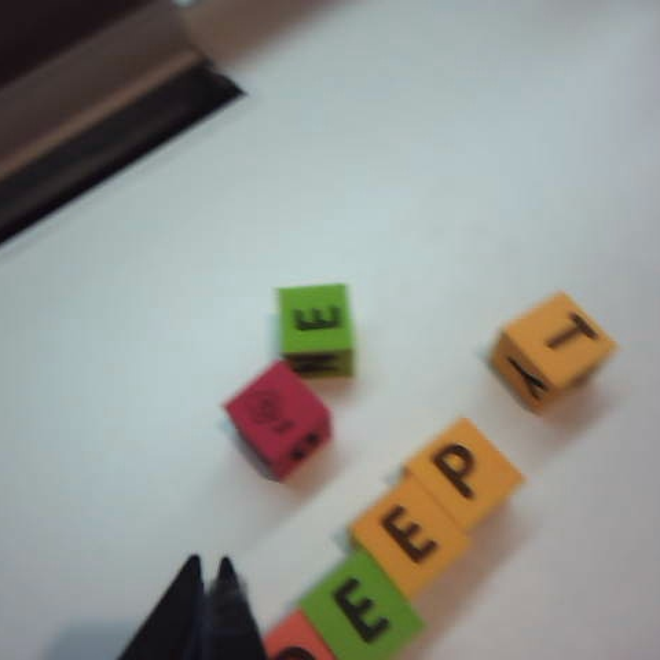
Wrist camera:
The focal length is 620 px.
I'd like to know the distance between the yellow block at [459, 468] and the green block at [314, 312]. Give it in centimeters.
13.8 centimeters
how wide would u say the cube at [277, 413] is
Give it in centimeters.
5.1 centimeters
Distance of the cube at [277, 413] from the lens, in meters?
0.400 meters
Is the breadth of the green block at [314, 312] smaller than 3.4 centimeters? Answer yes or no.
No
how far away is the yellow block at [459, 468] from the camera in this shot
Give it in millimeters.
373 millimeters
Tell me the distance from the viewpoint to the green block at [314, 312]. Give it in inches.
16.9 inches
